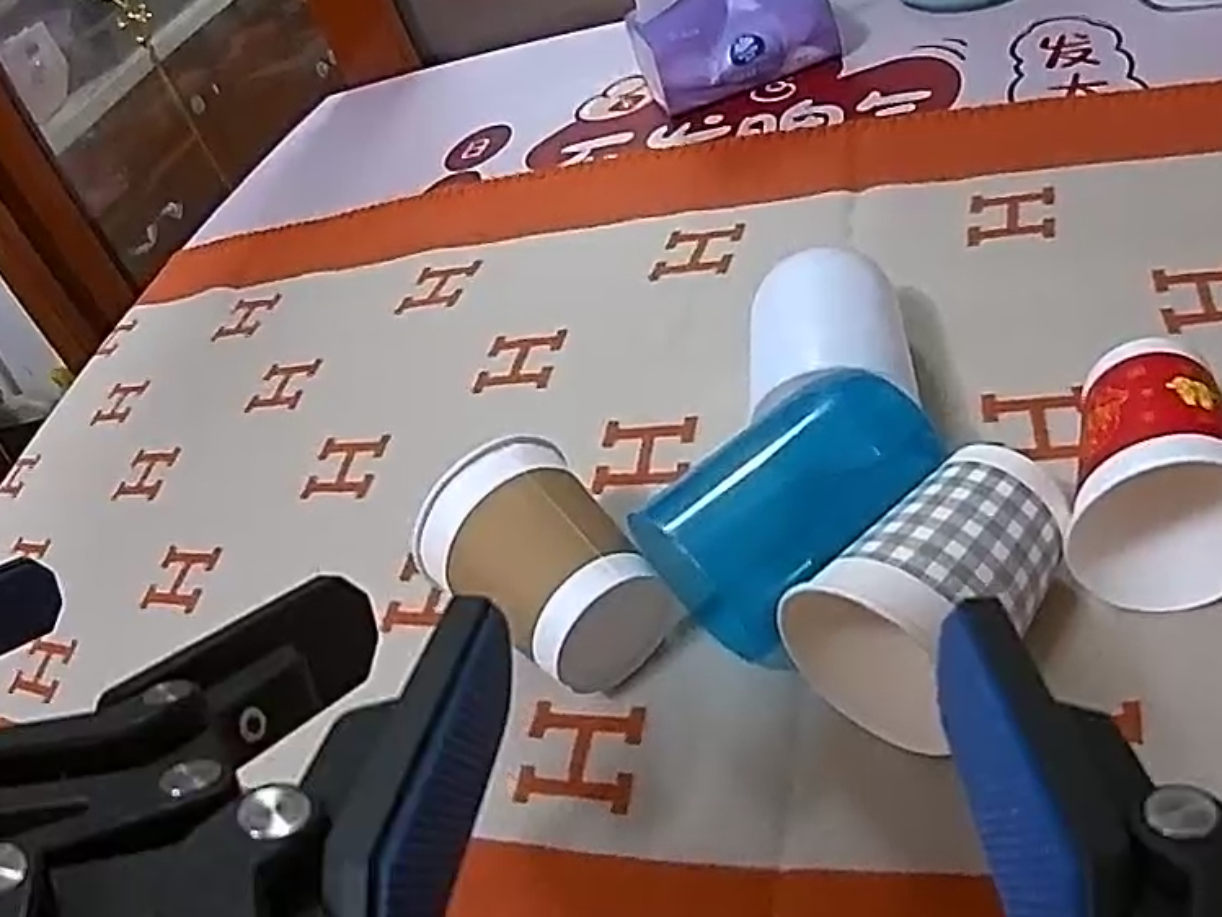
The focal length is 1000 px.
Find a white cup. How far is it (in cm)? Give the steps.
Pixel: (823, 314)
Endpoints: (749, 338), (901, 320)
Apparent size = sqrt((901 - 749)^2 + (338 - 320)^2) = 153 px
True size ≈ 6.3 cm
Depth = focal length * true size / apparent size = 1000 * 6.3 / 153 = 41.2 cm
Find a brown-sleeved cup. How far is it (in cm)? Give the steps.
Pixel: (506, 527)
Endpoints: (455, 465), (625, 677)
Apparent size = sqrt((625 - 455)^2 + (677 - 465)^2) = 272 px
True size ≈ 10.2 cm
Depth = focal length * true size / apparent size = 1000 * 10.2 / 272 = 37.5 cm
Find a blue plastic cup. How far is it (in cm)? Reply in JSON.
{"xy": [805, 475], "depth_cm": 34.1}
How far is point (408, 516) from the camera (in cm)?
46.4
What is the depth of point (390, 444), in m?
0.510
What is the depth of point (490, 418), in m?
0.500
